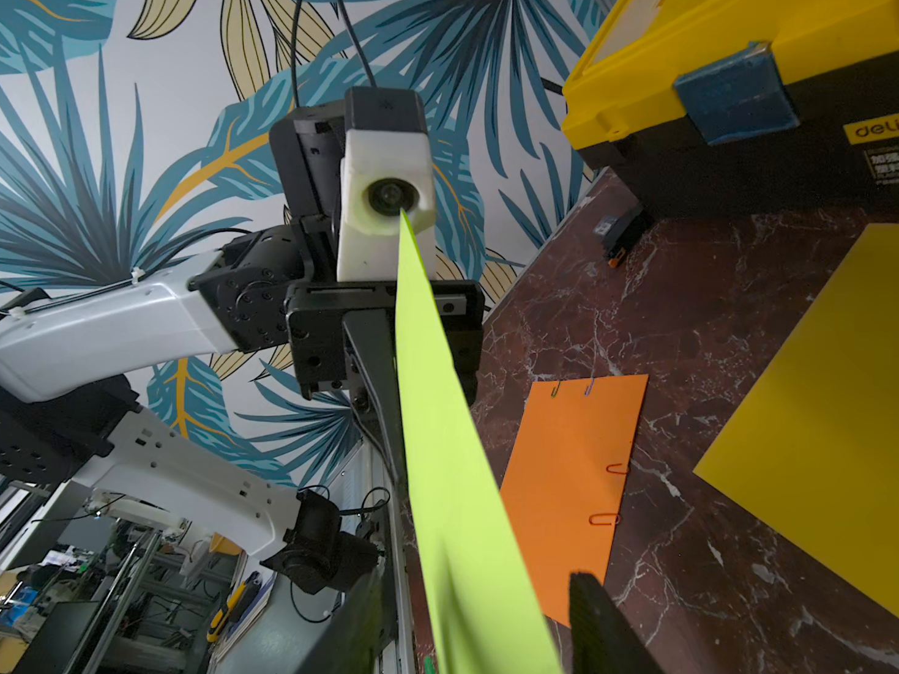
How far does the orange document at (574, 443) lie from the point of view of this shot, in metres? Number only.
0.409
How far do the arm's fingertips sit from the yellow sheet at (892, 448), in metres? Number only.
0.273
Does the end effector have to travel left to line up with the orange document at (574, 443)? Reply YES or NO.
NO.
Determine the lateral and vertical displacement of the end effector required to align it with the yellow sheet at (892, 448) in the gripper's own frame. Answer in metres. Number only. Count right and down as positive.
0.236, 0.057
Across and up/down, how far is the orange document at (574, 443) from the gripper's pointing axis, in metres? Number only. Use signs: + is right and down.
0.099, 0.163
